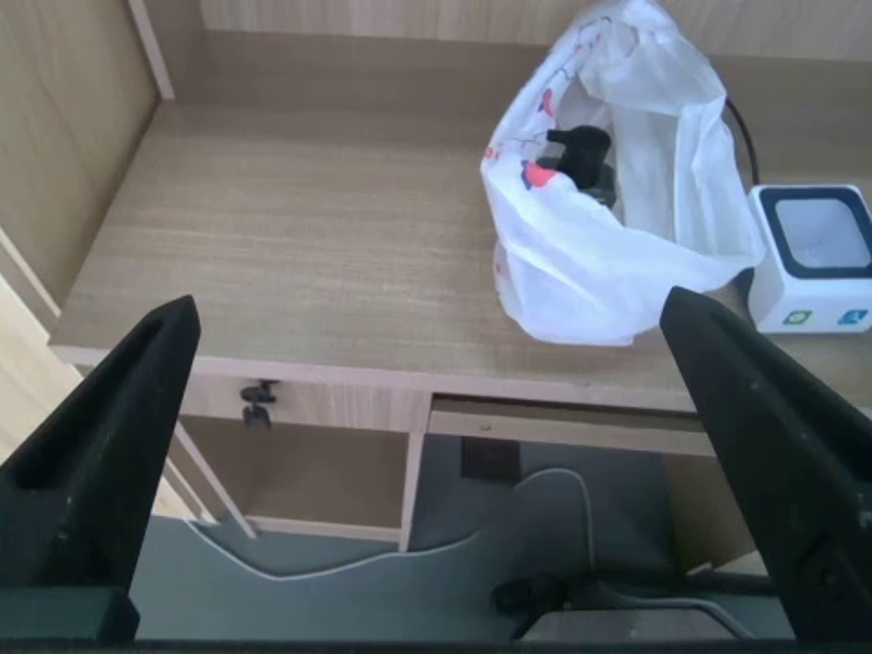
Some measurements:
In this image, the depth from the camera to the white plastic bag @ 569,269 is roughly 437 millimeters.
